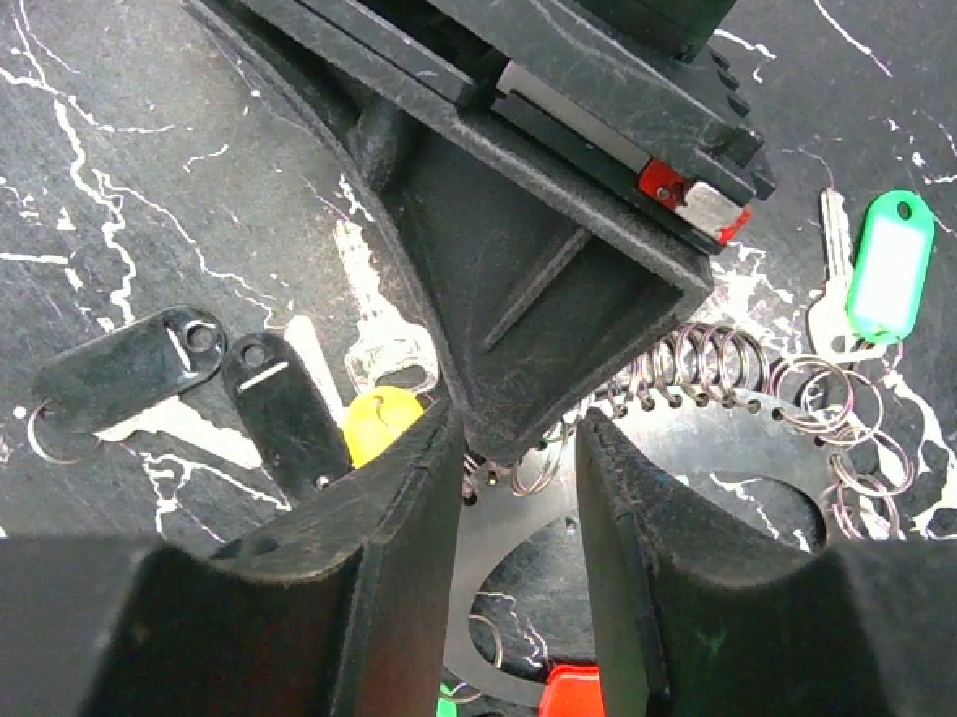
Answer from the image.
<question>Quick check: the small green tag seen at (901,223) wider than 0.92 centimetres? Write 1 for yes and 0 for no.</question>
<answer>1</answer>
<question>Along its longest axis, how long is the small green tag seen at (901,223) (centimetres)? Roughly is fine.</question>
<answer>5 centimetres.</answer>
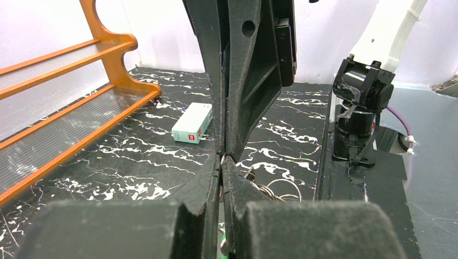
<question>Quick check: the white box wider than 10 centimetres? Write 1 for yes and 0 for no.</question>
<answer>0</answer>
